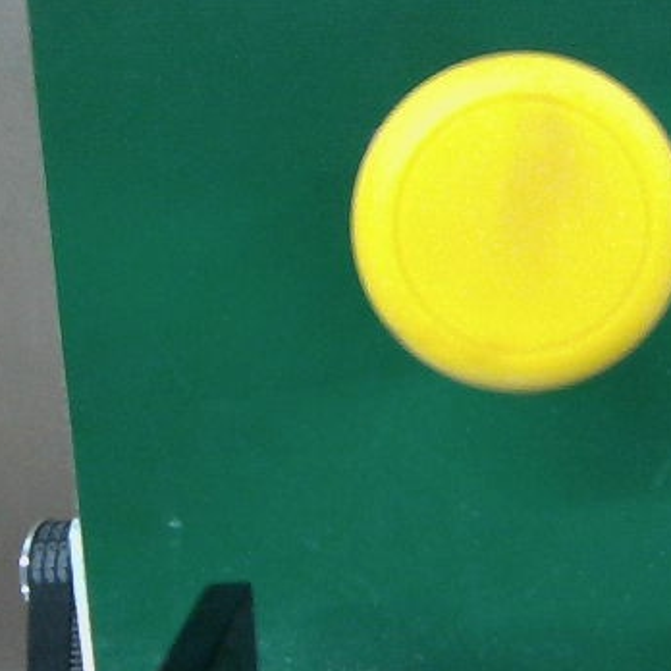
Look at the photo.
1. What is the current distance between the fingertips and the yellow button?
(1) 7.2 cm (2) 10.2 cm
1
